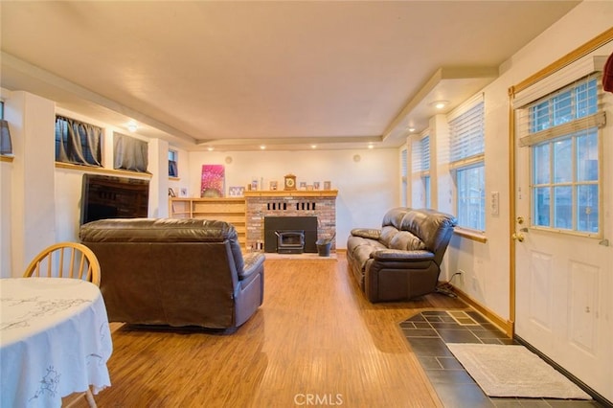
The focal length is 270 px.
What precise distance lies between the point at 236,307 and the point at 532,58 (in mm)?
3183

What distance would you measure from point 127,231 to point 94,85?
189 centimetres

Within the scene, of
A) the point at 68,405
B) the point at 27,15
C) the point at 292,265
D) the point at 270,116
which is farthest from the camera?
the point at 292,265

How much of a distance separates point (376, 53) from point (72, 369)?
2759 millimetres

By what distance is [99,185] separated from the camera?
3.65 meters

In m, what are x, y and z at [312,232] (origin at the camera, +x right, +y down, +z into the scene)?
(0.14, 0.63, 6.03)

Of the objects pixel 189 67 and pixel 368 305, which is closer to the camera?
pixel 189 67

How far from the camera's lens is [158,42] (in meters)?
2.14

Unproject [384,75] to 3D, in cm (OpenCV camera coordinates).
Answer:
(79, -130, 273)

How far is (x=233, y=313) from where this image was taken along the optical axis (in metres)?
2.35

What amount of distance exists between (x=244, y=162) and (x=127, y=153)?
251 cm

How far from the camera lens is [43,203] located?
9.59ft

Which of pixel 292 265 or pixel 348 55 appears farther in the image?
pixel 292 265

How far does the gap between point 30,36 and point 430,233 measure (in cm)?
408

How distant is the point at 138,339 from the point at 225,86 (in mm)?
2645

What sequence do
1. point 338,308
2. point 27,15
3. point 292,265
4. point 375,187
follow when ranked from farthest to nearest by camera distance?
point 375,187 > point 292,265 > point 338,308 > point 27,15

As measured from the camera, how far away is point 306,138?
216 inches

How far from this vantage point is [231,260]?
2.26 meters

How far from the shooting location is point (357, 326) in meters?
2.60

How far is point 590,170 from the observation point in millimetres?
1690

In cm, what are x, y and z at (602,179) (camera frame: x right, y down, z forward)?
(174, -14, 158)

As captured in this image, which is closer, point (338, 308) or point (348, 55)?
point (348, 55)

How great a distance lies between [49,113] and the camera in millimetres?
2979
